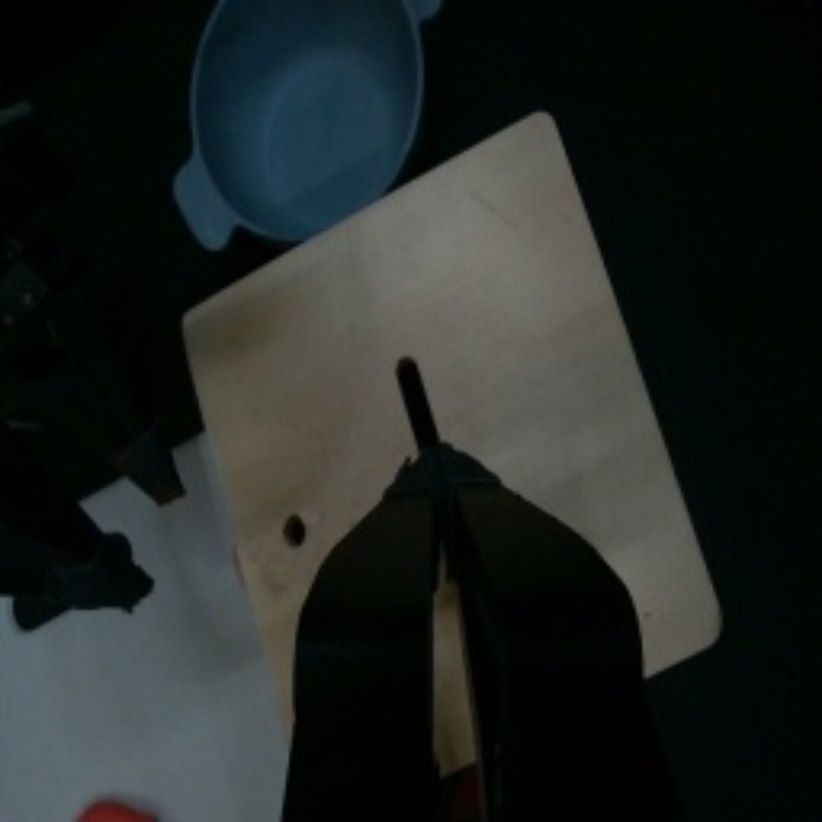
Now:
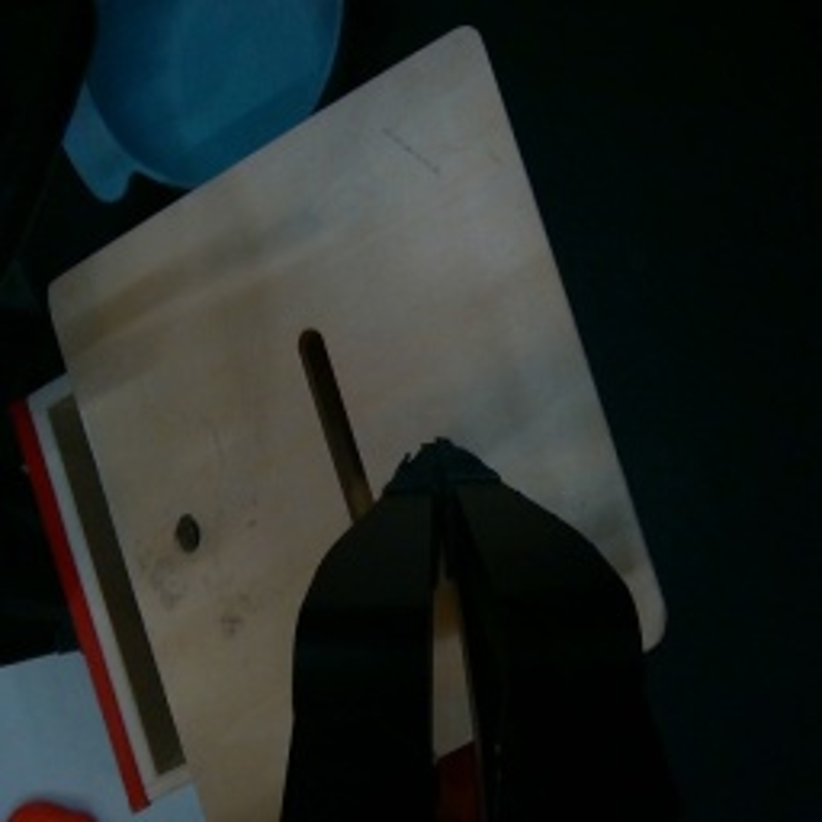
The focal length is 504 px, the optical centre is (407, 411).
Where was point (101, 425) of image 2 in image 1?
[222, 435]
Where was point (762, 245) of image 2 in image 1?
[795, 300]
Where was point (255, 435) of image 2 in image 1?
[356, 446]
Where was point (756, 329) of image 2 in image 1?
[791, 375]
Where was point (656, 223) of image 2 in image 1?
[695, 278]
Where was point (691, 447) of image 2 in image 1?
[732, 484]
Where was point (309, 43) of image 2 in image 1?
[384, 119]
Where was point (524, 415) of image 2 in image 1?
[592, 435]
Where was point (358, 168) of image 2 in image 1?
[449, 225]
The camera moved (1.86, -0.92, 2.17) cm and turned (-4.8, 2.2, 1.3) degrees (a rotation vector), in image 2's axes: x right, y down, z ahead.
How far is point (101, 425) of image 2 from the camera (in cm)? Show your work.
In image 1: (222, 435)
Lens distortion: small
Corrected for the turn = (222, 435) rotated by (4.8, -2.2, -1.3) degrees = (200, 397)
Shift in x = 200 − 101 = 99 px
Pixels from centre = 200 − 407 = -207 px
Depth = (focal length × move right − pixels from centre × move ahead) / shift = (504 × 1.86 − (-207) × 2.17) / 99 = (937.44 − (-449.19)) / 99 = 1386.63 / 99 = 14.0 cm
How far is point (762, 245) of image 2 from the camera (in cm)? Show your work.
In image 1: (795, 300)
Lens distortion: small, but non-square pixels can throw off triangulation
Estimated depth ≈ 20.0 cm
